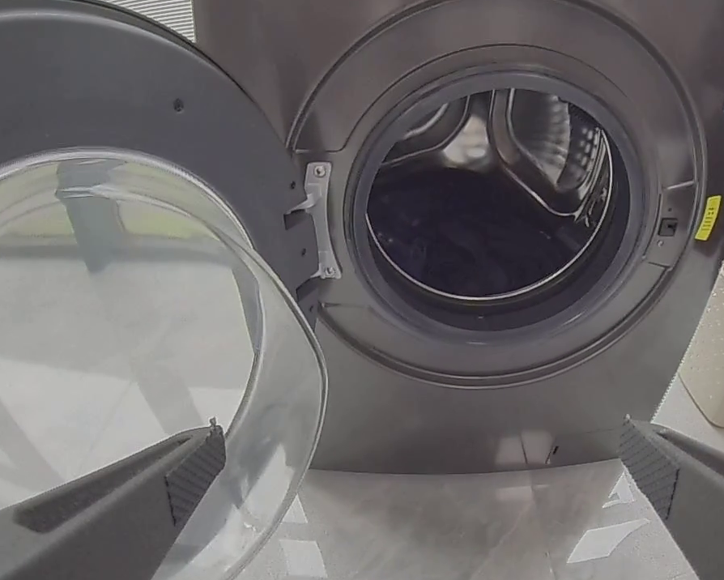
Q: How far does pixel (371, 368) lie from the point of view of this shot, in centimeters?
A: About 52.7 cm from the camera.
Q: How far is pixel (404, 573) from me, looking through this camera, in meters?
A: Looks like 0.551 m.
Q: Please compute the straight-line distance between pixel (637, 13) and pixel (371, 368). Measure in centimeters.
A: My estimate is 47.9 cm.
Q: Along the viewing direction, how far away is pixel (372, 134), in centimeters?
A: 36.5 cm, roughly.
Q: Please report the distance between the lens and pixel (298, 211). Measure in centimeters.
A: 37.4 cm, roughly.
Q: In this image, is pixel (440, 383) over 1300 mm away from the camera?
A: no
